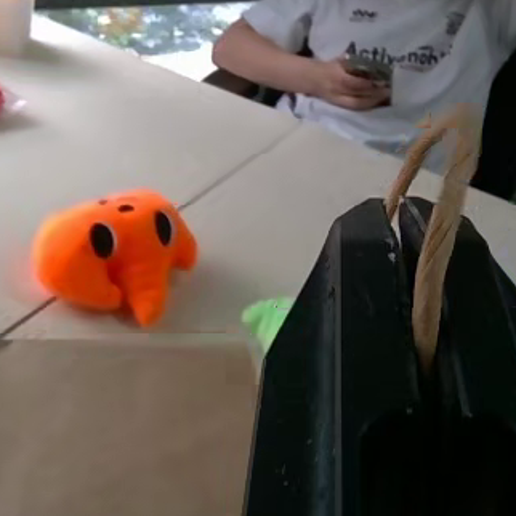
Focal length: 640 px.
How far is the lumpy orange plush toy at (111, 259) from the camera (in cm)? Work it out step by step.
Real size ≈ 7.0 cm
Edge pixels: (95, 310), (134, 192)
Apparent size = √((134 - 95)² + (310 - 192)²) = 124 px
Depth = focal length · real size / apparent size = 640 · 7.0 / 124 = 36.1 cm
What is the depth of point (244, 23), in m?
1.11
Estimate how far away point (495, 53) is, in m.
1.05
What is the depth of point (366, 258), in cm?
7.2
